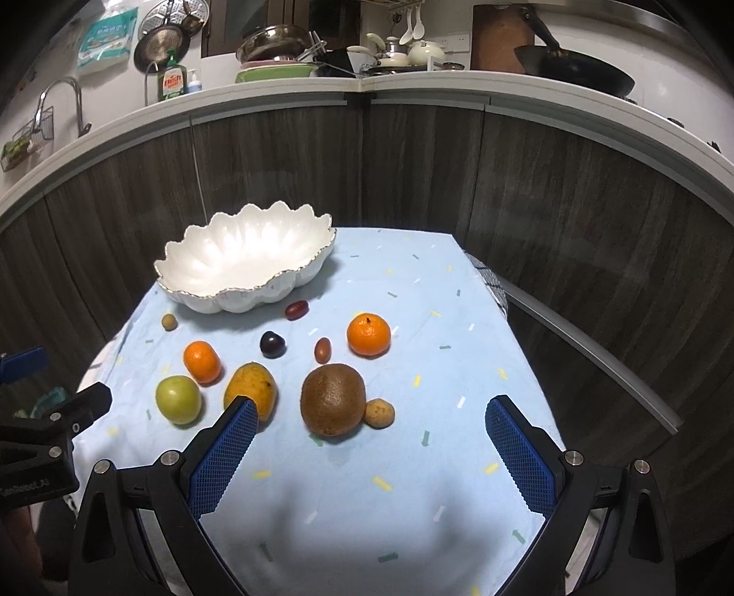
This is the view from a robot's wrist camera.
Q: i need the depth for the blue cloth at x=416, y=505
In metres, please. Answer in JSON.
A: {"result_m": 0.178}
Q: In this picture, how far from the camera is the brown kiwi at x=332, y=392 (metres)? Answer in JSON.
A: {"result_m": 0.212}
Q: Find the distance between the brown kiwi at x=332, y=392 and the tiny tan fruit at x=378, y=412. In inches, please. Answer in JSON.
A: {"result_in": 1.7}
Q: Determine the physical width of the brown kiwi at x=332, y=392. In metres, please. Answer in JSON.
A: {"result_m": 0.052}
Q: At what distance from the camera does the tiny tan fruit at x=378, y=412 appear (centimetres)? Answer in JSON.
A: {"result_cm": 22.5}
